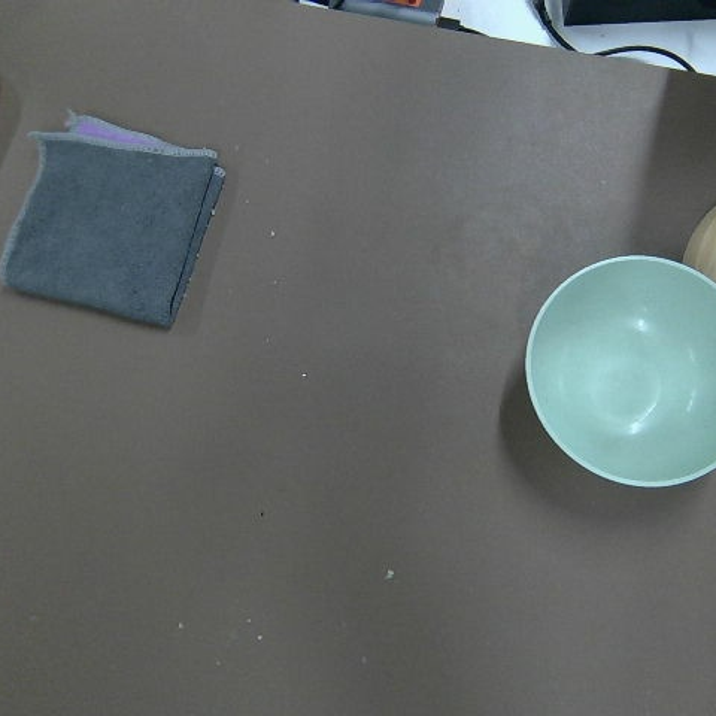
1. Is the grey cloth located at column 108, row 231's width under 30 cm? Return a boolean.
True
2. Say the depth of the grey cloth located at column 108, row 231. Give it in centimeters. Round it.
47 cm
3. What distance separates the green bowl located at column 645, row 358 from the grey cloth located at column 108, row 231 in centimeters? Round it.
37 cm
